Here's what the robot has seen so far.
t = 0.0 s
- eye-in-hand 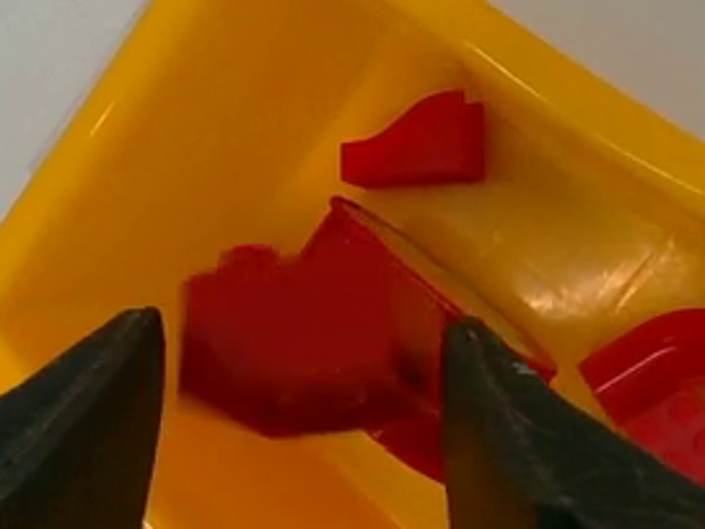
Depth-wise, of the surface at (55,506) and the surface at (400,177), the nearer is the surface at (55,506).
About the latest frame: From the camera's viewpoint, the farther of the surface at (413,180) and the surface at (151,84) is the surface at (413,180).
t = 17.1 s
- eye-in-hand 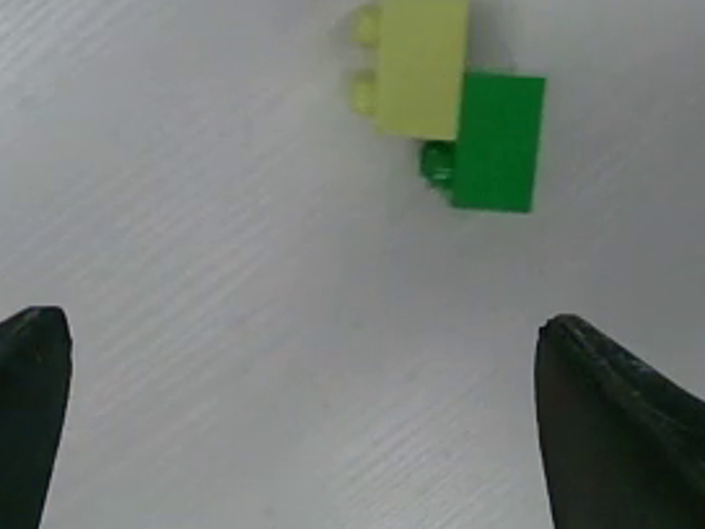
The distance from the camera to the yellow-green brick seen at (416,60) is 8.8 inches.
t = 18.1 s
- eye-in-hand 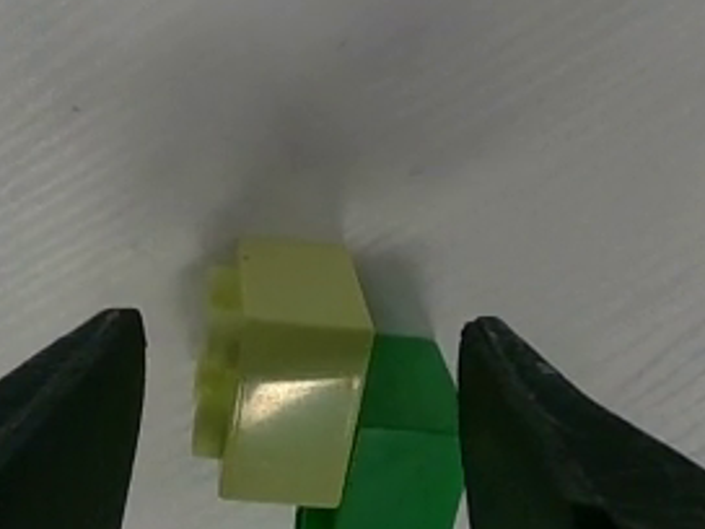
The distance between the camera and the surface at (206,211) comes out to 6.6 inches.
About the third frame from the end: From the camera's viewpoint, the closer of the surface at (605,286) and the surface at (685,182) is the surface at (685,182).
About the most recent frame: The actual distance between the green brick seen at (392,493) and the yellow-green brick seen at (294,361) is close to 1.1 inches.
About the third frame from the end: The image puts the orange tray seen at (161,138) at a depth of 8.4 inches.
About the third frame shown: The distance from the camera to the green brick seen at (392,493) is 6.2 inches.
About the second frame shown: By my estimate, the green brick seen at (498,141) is 9.1 inches from the camera.
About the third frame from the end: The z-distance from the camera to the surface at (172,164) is 8.7 inches.
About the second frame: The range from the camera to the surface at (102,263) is 10.3 inches.
